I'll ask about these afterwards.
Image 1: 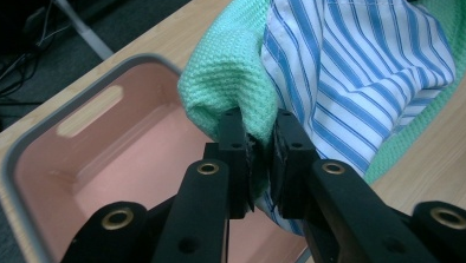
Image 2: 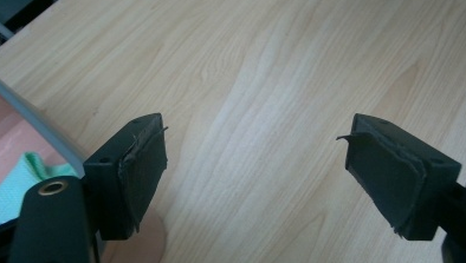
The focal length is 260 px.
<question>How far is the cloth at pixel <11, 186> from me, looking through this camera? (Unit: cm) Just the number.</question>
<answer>20.4</answer>
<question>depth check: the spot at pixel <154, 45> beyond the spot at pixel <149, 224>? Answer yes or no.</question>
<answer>Yes</answer>
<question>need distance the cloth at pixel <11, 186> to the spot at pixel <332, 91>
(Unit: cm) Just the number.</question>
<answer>26.9</answer>
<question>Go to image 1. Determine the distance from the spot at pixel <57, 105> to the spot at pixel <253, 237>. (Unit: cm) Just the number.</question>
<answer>35.6</answer>
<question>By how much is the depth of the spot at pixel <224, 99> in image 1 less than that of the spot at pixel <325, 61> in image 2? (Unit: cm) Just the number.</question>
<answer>13.1</answer>
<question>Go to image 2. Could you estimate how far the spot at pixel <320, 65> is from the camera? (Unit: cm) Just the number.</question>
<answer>22.6</answer>
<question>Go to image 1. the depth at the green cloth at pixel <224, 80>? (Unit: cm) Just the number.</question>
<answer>9.1</answer>
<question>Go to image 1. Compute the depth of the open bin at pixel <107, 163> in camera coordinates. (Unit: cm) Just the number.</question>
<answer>33.2</answer>
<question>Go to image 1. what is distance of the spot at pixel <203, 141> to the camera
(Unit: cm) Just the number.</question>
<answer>32.8</answer>
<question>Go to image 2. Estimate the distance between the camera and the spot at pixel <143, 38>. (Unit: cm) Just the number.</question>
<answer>30.6</answer>
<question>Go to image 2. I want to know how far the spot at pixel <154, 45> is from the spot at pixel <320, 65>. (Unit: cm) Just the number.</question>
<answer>18.5</answer>
